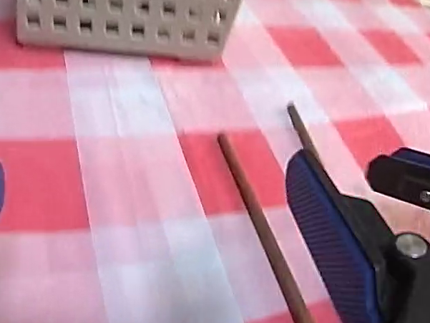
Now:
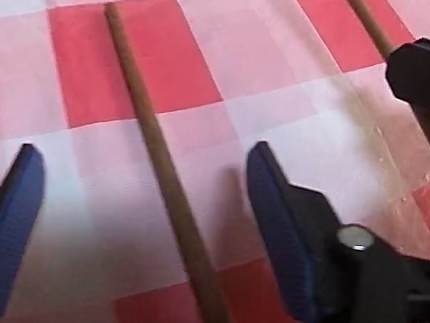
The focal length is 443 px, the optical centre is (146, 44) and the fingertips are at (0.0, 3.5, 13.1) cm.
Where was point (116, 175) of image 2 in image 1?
[239, 249]
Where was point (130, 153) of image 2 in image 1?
[247, 234]
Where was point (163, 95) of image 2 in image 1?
[264, 198]
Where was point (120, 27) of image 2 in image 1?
[230, 150]
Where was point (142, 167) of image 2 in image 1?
[255, 244]
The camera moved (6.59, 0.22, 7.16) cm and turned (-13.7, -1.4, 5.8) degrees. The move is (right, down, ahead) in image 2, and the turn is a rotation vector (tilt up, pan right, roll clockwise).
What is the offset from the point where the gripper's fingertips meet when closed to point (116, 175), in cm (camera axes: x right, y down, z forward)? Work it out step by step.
Same point in image 1: (239, 249)
Lens distortion: too large to triangulate
Depth: about 13.5 cm
Right of the camera = (x - centre x) * depth / focal length = (116 - 146) * 13.5 / 443 = -0.9 cm
Down from the camera = (y - centre y) * depth / focal length = (175 - 44) * 13.5 / 443 = 4.0 cm
From the fingertips = (right, down, depth) - fingertips = (-0.9, 4.0, 13.5) - (0.0, 3.5, 13.1) = (-0.9, 0.5, 0.4) cm
Is that point where the fingertips would close? yes
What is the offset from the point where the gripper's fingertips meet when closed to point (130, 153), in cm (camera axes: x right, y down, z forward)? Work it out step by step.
Same point in image 1: (247, 234)
Lens distortion: too large to triangulate
Depth: about 14.1 cm
Right of the camera = (x - centre x) * depth / focal length = (130 - 146) * 14.1 / 443 = -0.5 cm
Down from the camera = (y - centre y) * depth / focal length = (153 - 44) * 14.1 / 443 = 3.5 cm
From the fingertips = (right, down, depth) - fingertips = (-0.5, 3.5, 14.1) - (0.0, 3.5, 13.1) = (-0.5, 0.0, 1.0) cm
Is that point where the fingertips would close? maybe
